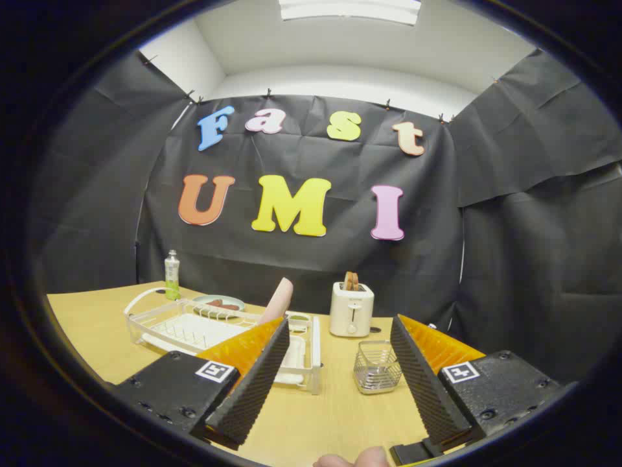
- the pink plate at (280,300) distance from lens (centimetres): 37
- line length the white dish rack at (195,328) to the shallow dish at (218,302) (centimetres): 28
- distance from camera to the green bottle at (171,274) (centimetres): 64
- depth to the shallow dish at (218,302) (centimetres): 71
